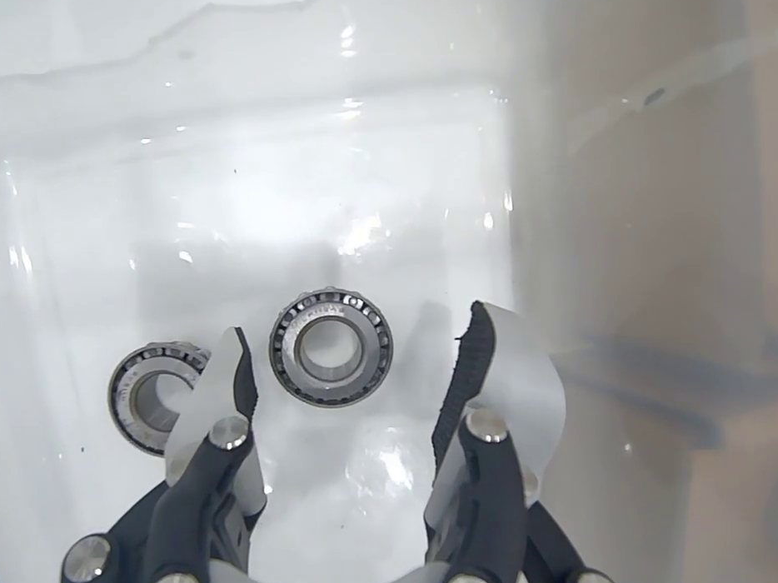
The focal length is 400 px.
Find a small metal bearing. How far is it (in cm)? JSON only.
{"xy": [330, 346], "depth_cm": 13.0}
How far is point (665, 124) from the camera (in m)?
0.07
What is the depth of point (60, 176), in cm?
12.7
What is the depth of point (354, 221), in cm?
13.1
